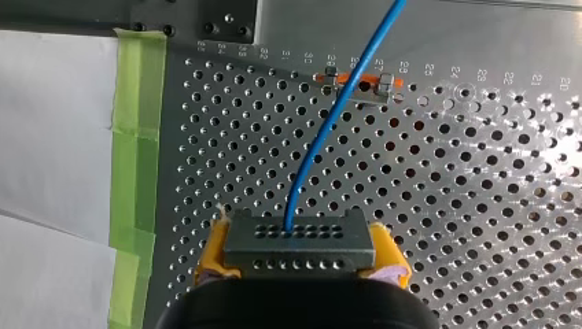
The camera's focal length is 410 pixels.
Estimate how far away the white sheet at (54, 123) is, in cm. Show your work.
True size ≈ 19.7 cm
Endpoints: (50, 225), (59, 36)
Apparent size = sqrt((59 - 50)^2 + (225 - 36)^2) = 189 px
Distance from the camera = focal length * true size / apparent size = 410 * 19.7 / 189 = 42.7 cm
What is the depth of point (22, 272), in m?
0.47
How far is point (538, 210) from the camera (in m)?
0.33
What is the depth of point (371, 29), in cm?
34.1
